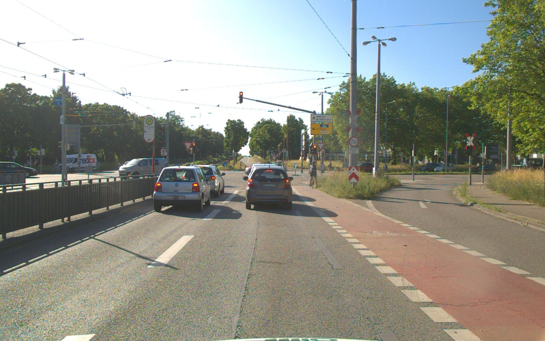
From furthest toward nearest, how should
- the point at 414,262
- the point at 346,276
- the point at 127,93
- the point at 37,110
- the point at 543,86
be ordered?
1. the point at 37,110
2. the point at 543,86
3. the point at 127,93
4. the point at 414,262
5. the point at 346,276

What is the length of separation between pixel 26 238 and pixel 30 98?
253 feet

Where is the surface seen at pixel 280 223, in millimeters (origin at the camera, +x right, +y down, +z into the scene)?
(95, 1429, 12382)

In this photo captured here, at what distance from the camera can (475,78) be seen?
104 feet

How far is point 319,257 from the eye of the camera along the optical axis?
25.7 ft

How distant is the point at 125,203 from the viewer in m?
16.5

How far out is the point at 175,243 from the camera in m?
9.13

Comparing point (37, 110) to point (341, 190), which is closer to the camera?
point (341, 190)

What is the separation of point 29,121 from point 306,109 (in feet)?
173

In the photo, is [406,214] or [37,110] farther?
[37,110]

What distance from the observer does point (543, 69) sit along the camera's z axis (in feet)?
105

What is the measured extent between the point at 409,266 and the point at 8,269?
6071mm

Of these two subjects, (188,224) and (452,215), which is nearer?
(188,224)

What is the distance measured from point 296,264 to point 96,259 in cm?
326

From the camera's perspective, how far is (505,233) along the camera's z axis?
11212 mm

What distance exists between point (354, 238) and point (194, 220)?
5.02 metres

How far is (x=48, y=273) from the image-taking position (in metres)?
6.46

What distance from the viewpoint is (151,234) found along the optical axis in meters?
10.3

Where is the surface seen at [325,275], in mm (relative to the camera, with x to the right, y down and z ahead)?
(699, 1481, 6596)

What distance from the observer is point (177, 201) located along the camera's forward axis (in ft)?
48.8

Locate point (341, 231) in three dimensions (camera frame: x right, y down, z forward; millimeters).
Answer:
(1554, 1459, 10995)

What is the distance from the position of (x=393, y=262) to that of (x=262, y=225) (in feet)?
16.1

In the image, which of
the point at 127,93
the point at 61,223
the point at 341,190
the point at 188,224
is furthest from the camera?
the point at 127,93
